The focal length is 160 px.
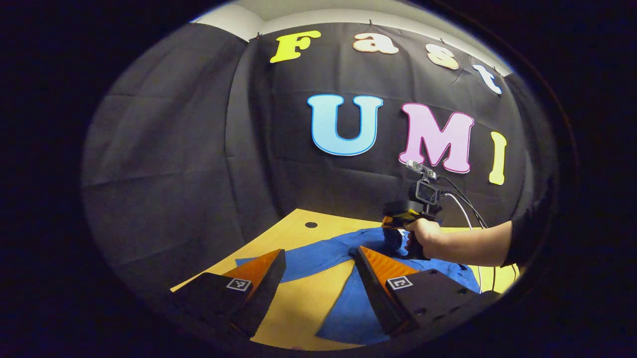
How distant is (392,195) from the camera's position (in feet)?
2.250

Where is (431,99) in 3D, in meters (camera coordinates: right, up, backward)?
(0.521, 0.436, -0.500)

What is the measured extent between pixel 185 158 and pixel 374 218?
977 mm

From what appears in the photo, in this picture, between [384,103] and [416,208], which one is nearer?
[416,208]

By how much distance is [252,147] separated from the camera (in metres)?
0.794

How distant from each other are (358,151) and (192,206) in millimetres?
829

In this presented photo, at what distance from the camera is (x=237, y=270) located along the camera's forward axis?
90mm

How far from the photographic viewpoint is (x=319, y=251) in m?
0.473

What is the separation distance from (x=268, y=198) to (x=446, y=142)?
100.4 centimetres

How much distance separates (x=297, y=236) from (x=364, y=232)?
0.258 metres

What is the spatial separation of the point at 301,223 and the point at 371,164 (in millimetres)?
429

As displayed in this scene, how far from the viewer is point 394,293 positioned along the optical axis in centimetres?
5.8

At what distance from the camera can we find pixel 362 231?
58.4 centimetres

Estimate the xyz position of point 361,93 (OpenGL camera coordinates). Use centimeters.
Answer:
(19.2, 44.7, -58.9)

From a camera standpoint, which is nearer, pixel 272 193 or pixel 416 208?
pixel 416 208

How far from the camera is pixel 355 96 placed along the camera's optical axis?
1.968 ft

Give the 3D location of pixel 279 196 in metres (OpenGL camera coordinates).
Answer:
(-0.219, -0.089, -0.872)

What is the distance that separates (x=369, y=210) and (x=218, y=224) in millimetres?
784

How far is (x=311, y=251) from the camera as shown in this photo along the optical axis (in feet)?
1.549

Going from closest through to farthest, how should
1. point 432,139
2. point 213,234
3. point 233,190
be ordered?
point 432,139 < point 213,234 < point 233,190

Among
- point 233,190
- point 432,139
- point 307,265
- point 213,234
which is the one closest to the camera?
point 307,265

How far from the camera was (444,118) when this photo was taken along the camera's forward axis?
0.506m

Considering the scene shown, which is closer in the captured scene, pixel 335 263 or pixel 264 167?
pixel 335 263
